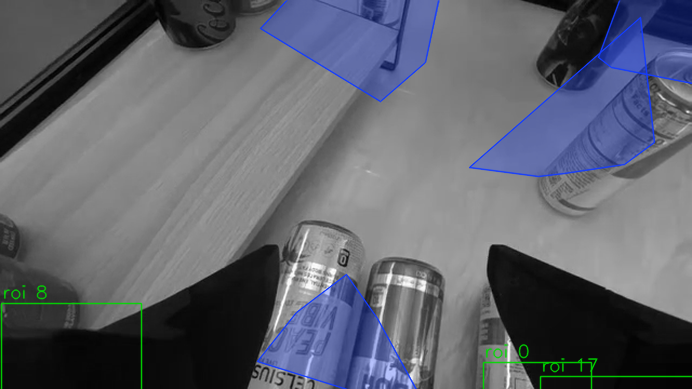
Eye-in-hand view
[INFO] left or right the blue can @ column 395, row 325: right
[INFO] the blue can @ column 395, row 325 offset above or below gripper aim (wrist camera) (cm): down 8.8
